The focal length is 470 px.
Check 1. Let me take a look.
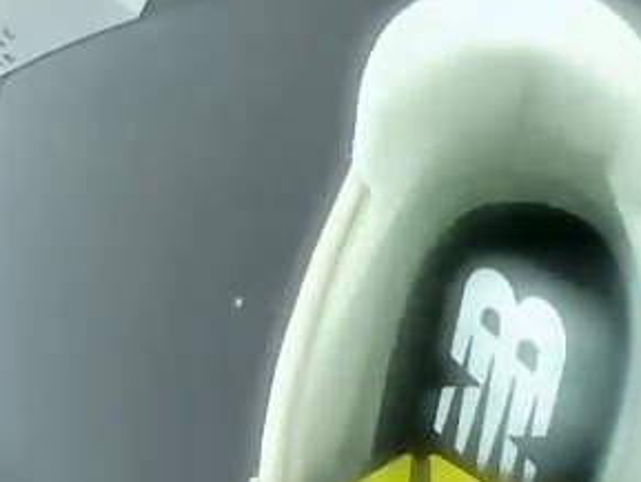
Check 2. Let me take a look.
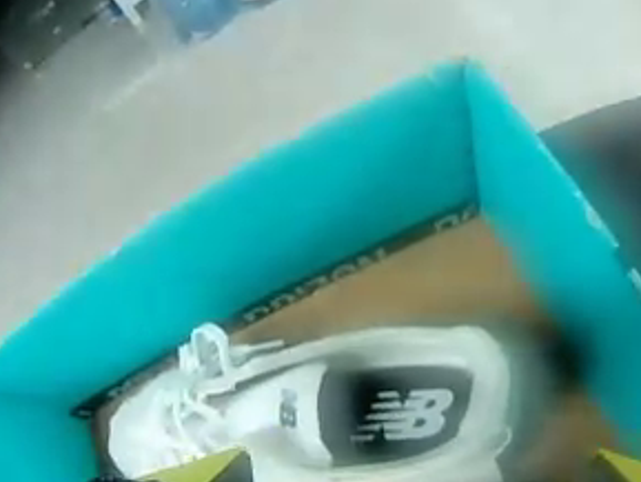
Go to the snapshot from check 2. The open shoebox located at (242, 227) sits 258 millimeters from the camera.
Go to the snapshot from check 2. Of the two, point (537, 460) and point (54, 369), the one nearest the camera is point (537, 460).
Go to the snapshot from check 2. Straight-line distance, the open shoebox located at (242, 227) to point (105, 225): 1635 millimeters.
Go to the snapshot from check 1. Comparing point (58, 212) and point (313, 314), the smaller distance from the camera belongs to point (313, 314).
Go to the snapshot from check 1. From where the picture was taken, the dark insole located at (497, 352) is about 104 millimeters away.
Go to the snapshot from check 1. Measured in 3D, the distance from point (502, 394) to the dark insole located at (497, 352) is 10 millimeters.
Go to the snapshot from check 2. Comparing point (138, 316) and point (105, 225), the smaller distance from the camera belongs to point (138, 316).
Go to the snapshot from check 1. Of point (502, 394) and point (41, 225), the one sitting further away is point (41, 225).
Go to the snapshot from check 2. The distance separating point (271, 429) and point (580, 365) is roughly 193 millimeters.
